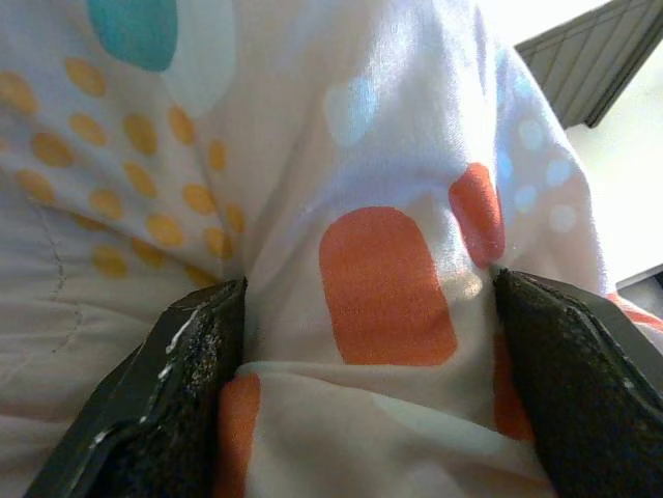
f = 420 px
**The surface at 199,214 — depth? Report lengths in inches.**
about 3.8in

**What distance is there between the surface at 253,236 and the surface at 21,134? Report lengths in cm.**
about 4.8cm

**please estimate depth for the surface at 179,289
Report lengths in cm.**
about 9.8cm

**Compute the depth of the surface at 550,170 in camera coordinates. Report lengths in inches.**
about 4.4in

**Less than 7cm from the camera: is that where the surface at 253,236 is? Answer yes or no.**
no

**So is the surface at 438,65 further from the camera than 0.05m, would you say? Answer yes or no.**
yes

